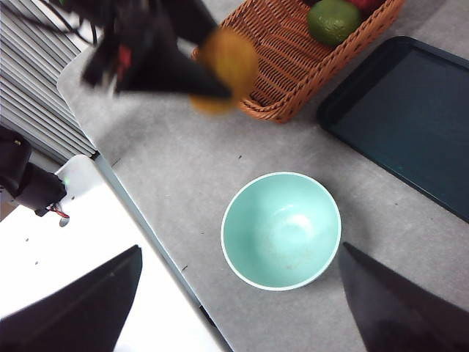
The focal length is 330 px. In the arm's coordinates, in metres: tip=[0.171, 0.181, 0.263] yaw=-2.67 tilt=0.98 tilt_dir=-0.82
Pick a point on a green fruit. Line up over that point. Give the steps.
Green fruit: at (333, 18)
Spot straight below the gripper: (334, 332)
Gap right in the picture: about 0.057 m
Gap up in the picture: about 0.343 m
Picture right, in the arm's axes = (cos(yaw), sin(yaw)) = (cos(-2.67), sin(-2.67)) = (-0.891, -0.454)
Picture up, in the arm's axes = (-sin(yaw), cos(yaw)) = (0.454, -0.891)
Move = gap right * picture right + gap up * picture up = 0.057 * (-0.891, -0.454) + 0.343 * (0.454, -0.891) = (0.105, -0.331) m
New position = tip + move = (0.171, 0.181) + (0.105, -0.331) = (0.276, -0.150) m
Distance to move = sqrt(0.105^2 + (-0.331)^2) = 0.347 m
Lined up before the move (within 0.02 m)? 0.347 >= 0.02, so no
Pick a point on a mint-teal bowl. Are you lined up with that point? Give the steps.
Mint-teal bowl: at (281, 224)
Spot straight below the gripper: (334, 332)
Gap right in the picture: about -0.042 m
Gap up in the picture: about 0.113 m
Picture right, in the arm's axes = (cos(yaw), sin(yaw)) = (cos(-2.67), sin(-2.67)) = (-0.891, -0.454)
Picture up, in the arm's axes = (-sin(yaw), cos(yaw)) = (0.454, -0.891)
Move = gap right * picture right + gap up * picture up = -0.042 * (-0.891, -0.454) + 0.113 * (0.454, -0.891) = (0.089, -0.082) m
New position = tip + move = (0.171, 0.181) + (0.089, -0.082) = (0.260, 0.099) m
Distance to move = sqrt(0.089^2 + (-0.082)^2) = 0.121 m
Lined up (within 0.02 m)? 0.121 >= 0.02, so no
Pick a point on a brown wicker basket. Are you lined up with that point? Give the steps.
Brown wicker basket: at (295, 64)
Spot straight below the gripper: (334, 332)
Gap right in the picture: about -0.002 m
Gap up in the picture: about 0.343 m
Picture right, in the arm's axes = (cos(yaw), sin(yaw)) = (cos(-2.67), sin(-2.67)) = (-0.891, -0.454)
Picture up, in the arm's axes = (-sin(yaw), cos(yaw)) = (0.454, -0.891)
Move = gap right * picture right + gap up * picture up = -0.002 * (-0.891, -0.454) + 0.343 * (0.454, -0.891) = (0.158, -0.305) m
New position = tip + move = (0.171, 0.181) + (0.158, -0.305) = (0.329, -0.124) m
Distance to move = sqrt(0.158^2 + (-0.305)^2) = 0.343 m
Lined up (within 0.02 m)? 0.343 >= 0.02, so no
